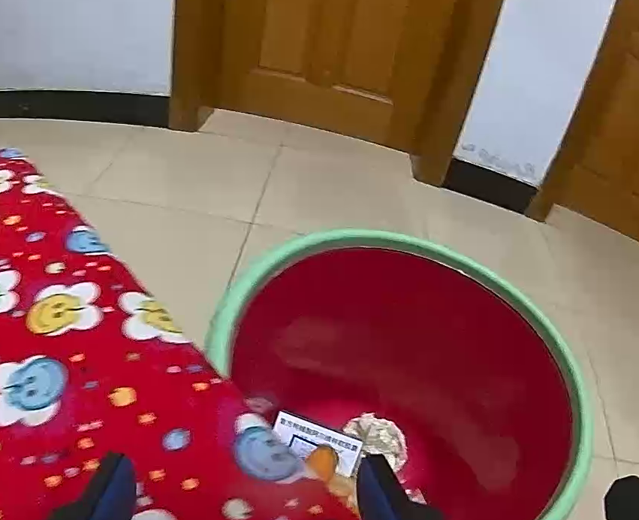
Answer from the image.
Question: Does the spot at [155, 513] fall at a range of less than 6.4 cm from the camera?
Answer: no

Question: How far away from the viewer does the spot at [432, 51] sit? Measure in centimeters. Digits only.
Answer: 151

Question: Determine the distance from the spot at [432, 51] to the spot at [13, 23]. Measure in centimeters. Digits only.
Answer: 151

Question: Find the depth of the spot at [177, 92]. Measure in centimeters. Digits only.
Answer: 147

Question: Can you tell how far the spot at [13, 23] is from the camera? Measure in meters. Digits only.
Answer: 1.28

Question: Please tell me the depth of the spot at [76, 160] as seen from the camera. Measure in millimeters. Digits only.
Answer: 1332

